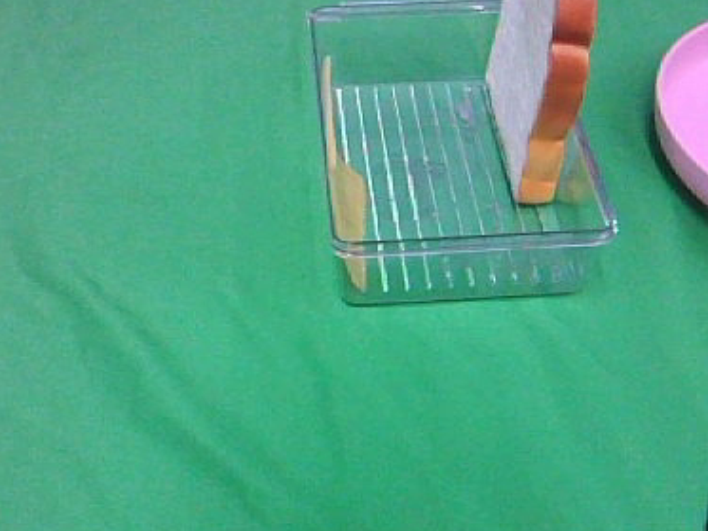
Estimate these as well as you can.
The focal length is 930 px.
1. What's the camera depth reading for pixel (230, 313)?
A) 89 cm
B) 23 cm
C) 175 cm
D) 45 cm
D)
2. Give me the depth of pixel (69, 78).
A) 33 cm
B) 57 cm
B)
3. Where along the depth axis is pixel (4, 370), counting from the camera?
A) 43 cm
B) 20 cm
C) 190 cm
D) 90 cm
A)
4. Camera-to-pixel (196, 86) range?
A) 57 cm
B) 40 cm
C) 81 cm
D) 28 cm
A)
